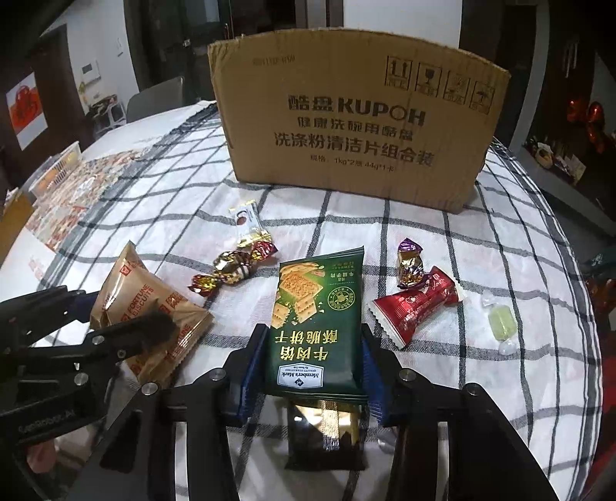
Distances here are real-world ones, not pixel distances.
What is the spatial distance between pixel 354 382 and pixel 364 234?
4.91 inches

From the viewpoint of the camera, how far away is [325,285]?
0.406ft

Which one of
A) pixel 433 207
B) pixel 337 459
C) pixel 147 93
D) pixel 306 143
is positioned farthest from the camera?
pixel 147 93

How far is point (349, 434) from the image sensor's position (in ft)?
0.309

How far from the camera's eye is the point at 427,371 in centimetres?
12.1

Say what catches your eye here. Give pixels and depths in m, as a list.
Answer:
- white-and-gold bar (248, 224): 0.185 m
- red pack (416, 305): 0.130 m
- pale green candy (501, 320): 0.127 m
- green cracker pack (320, 308): 0.115 m
- purple-gold candy (410, 262): 0.144 m
- black pack (327, 436): 0.094 m

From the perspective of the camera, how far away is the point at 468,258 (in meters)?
0.170

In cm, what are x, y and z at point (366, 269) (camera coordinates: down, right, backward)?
(0.3, 3.9, -16.7)

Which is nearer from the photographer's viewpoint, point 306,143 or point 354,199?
point 306,143

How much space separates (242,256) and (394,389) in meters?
0.123

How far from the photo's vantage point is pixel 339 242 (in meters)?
0.183

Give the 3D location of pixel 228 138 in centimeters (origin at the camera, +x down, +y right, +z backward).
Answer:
(-11.9, -7.7, -18.9)

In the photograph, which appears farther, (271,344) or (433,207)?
(433,207)

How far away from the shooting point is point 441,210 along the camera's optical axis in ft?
0.667

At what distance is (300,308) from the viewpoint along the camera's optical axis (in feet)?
0.383

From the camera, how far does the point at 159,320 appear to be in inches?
4.20

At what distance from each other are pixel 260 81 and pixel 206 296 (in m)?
0.163

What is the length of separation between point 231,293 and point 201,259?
1.75 inches
